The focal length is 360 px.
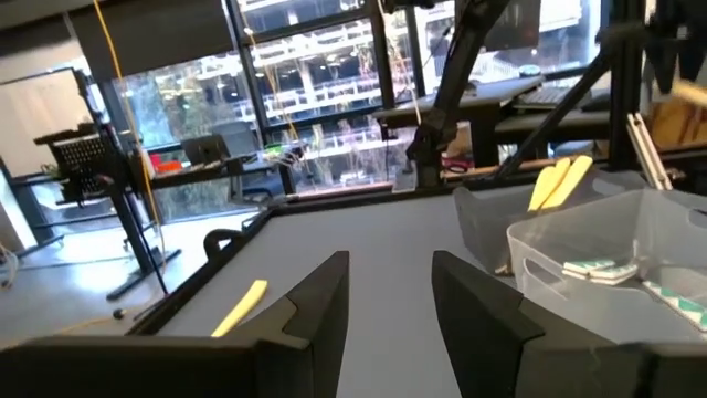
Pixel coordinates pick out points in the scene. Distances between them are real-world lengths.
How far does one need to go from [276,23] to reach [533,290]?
10.526ft

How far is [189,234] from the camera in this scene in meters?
3.394

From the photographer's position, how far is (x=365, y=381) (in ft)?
1.043

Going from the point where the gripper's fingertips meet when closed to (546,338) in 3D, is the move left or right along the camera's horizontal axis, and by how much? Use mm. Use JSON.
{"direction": "right", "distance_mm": 21}

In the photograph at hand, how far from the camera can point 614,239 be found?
40.4 centimetres

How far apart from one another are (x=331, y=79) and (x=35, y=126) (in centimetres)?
271.6

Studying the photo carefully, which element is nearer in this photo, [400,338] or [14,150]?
[400,338]

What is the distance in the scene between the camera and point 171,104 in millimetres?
3281

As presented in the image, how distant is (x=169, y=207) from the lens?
349.8cm

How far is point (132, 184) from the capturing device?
2.185m

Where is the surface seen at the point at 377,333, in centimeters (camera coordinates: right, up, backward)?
(2.2, -13.9, -37.9)

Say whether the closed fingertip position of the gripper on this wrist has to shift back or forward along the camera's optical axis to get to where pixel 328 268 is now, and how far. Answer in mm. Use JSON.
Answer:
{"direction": "back", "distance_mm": 18}

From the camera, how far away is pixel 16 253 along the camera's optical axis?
3.525 metres

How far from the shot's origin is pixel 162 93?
3.251 metres

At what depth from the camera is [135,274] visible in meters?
2.842

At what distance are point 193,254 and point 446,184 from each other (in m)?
2.777

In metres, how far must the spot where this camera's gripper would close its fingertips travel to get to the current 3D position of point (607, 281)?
0.223

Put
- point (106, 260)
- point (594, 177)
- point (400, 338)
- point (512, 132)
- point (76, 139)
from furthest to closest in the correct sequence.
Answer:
1. point (106, 260)
2. point (76, 139)
3. point (512, 132)
4. point (594, 177)
5. point (400, 338)

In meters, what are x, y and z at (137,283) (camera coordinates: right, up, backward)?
(-1.689, -0.623, -2.731)

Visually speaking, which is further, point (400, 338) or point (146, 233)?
point (146, 233)

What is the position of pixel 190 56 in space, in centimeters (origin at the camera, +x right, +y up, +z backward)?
(-144.6, 126.5, -308.6)

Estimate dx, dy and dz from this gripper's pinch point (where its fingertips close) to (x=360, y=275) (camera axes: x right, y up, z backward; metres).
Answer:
(-0.005, -0.084, -0.394)

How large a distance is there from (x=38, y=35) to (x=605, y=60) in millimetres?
4243

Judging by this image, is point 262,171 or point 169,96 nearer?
point 262,171

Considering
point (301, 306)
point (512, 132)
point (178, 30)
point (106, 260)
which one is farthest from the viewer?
point (106, 260)

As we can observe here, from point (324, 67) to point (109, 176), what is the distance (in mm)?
1844

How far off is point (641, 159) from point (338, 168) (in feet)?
8.899
